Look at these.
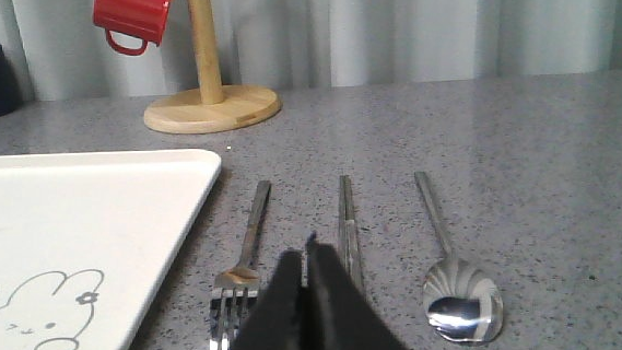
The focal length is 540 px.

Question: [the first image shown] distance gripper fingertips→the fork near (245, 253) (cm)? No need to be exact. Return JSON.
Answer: {"value_cm": 21}

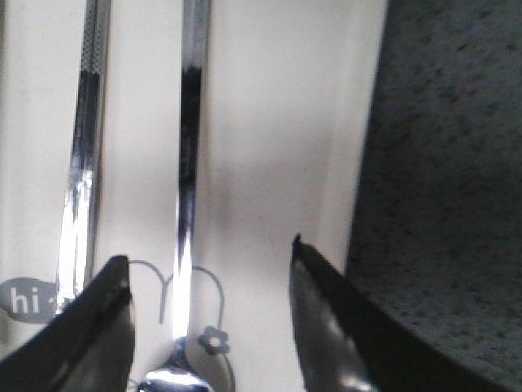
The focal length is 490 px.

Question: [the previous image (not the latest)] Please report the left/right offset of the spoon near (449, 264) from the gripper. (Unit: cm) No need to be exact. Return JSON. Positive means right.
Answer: {"right_cm": 8}

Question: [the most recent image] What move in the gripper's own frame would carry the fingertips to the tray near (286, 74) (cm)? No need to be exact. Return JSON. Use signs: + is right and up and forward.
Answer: {"right_cm": 3, "up_cm": 4, "forward_cm": 8}

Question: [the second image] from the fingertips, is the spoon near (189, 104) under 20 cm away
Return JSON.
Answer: {"value": true}

